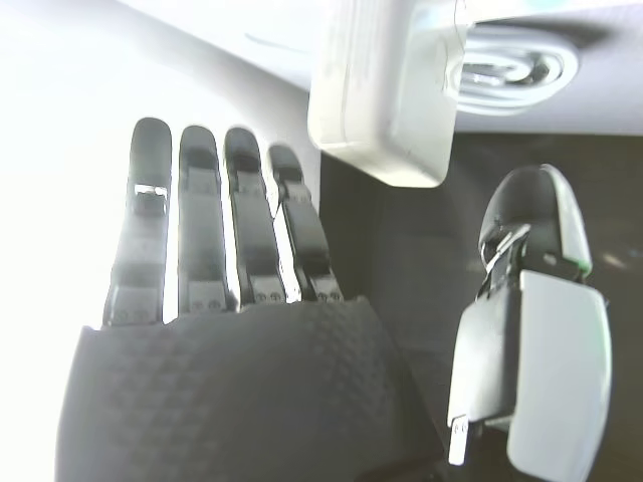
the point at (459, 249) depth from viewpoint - 69 centimeters
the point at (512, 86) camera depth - 25 centimeters
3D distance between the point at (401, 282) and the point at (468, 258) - 16 centimeters
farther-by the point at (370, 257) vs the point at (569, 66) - 53 centimeters
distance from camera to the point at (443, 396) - 76 centimeters
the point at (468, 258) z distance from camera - 69 centimeters
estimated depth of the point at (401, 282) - 74 centimeters
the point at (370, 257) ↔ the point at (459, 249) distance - 20 centimeters
